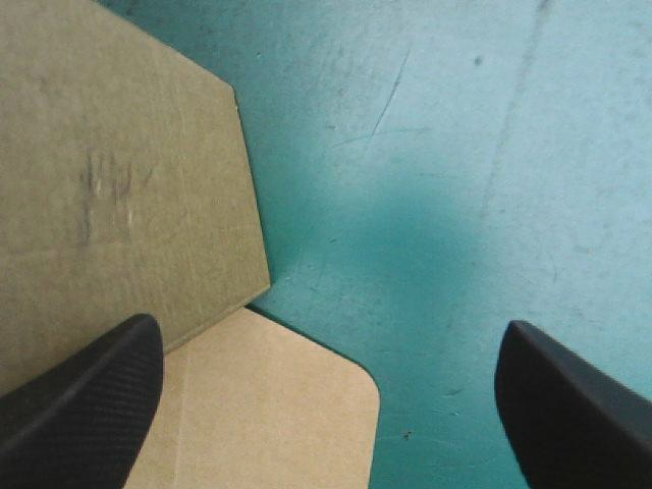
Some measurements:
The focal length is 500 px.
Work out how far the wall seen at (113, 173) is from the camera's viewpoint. 13.6 cm
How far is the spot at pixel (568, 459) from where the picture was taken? 9.1 cm
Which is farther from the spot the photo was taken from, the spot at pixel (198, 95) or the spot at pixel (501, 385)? the spot at pixel (198, 95)
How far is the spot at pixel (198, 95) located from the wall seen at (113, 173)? 7.4 cm
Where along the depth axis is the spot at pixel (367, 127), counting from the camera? 23.8 cm
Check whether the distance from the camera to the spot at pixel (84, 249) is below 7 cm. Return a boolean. false
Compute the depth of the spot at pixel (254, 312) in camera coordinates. 25.3 cm
